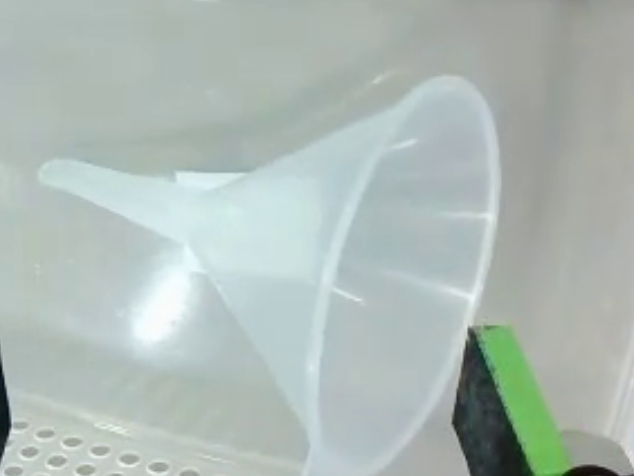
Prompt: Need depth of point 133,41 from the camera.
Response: 0.247 metres

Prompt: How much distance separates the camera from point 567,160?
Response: 0.231 metres

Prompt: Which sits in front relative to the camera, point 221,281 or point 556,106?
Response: Point 556,106

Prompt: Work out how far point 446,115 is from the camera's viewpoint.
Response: 0.234 metres

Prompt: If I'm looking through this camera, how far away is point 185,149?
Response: 0.257 metres

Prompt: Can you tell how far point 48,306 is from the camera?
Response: 0.294 metres

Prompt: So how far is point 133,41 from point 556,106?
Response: 0.131 metres

